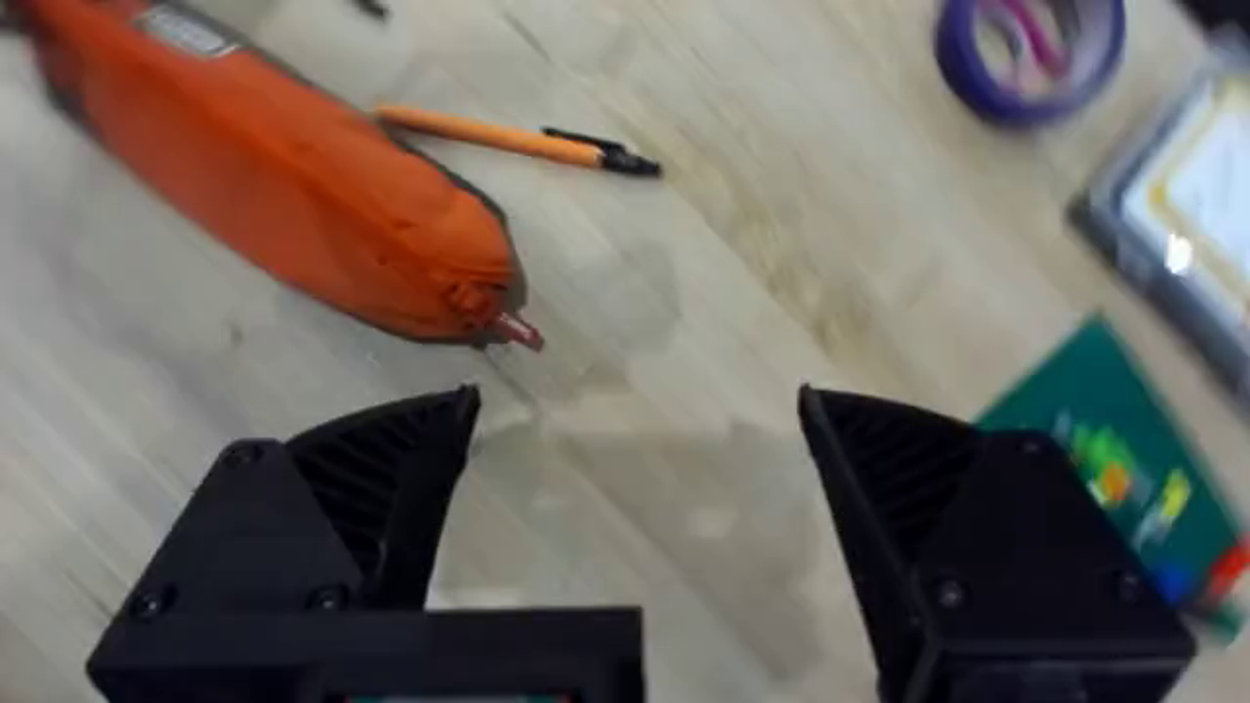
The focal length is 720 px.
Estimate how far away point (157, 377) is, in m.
0.338
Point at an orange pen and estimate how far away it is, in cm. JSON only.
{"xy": [567, 147], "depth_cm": 36.7}
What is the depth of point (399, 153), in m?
0.308
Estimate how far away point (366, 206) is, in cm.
26.8
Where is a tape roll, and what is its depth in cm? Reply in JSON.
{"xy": [1079, 67], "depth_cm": 40.3}
